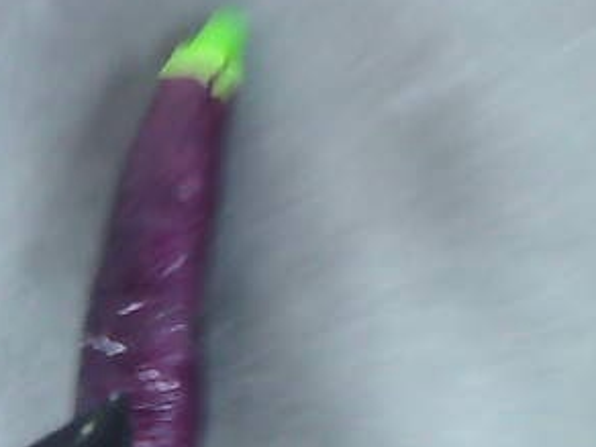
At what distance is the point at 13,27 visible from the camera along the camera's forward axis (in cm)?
34.8

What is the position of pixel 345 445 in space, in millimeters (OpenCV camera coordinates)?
(16, 74, 305)

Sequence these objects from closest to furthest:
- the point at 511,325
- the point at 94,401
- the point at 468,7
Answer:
the point at 94,401
the point at 511,325
the point at 468,7

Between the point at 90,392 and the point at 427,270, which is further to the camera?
the point at 427,270

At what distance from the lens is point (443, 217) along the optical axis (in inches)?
12.54

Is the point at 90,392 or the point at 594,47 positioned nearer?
the point at 90,392

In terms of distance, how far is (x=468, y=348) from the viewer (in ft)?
1.01

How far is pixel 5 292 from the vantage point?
327 mm

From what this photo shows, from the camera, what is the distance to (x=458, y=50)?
0.33 m

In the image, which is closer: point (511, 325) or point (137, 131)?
point (511, 325)

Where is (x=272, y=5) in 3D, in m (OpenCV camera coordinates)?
(-0.009, -0.080, 0.343)

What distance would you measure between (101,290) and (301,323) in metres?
0.07

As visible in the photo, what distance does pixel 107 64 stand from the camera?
343mm

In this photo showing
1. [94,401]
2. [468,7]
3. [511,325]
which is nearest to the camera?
[94,401]

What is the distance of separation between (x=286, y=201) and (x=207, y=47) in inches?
2.32

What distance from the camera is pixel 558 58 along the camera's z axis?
1.077 feet

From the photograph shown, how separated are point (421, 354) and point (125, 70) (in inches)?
5.77

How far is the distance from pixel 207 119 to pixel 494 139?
0.329 ft

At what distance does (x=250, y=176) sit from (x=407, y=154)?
56mm

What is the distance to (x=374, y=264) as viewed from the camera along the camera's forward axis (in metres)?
0.32

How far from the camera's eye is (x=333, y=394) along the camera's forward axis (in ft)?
1.01

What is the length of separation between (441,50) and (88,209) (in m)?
0.14

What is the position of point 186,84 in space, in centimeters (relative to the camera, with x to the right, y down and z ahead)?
(-3.7, -4.6, 31.2)
